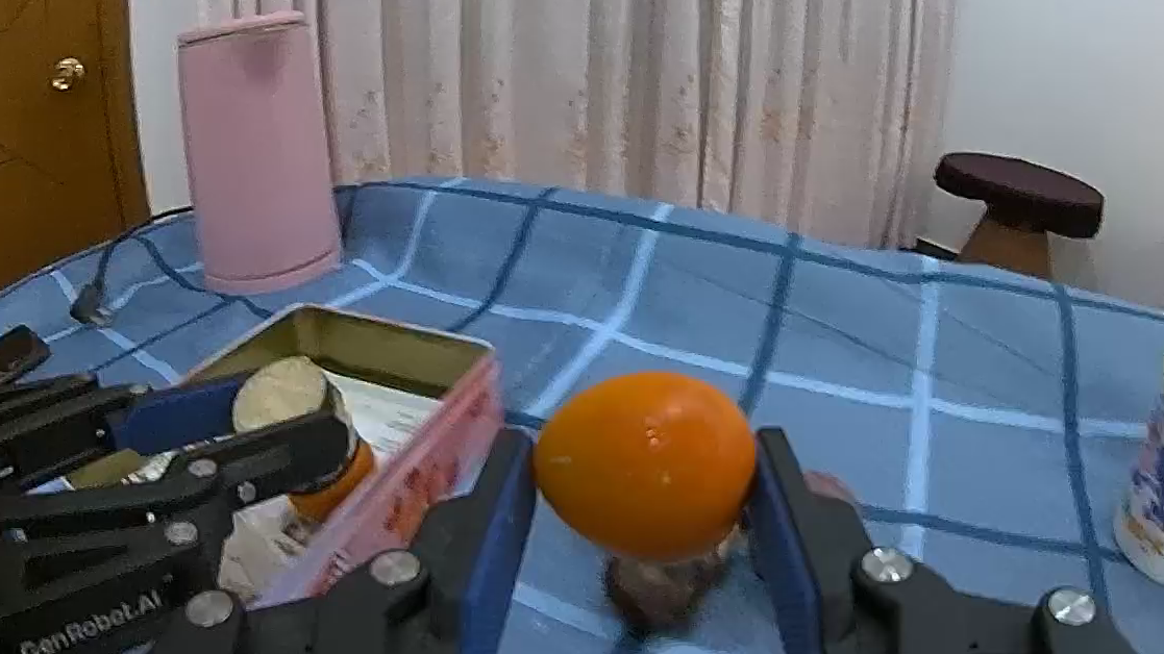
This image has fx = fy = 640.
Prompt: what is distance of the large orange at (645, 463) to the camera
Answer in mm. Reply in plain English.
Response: The depth of the large orange at (645, 463) is 98 mm.

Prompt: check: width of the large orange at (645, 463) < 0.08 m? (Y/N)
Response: Y

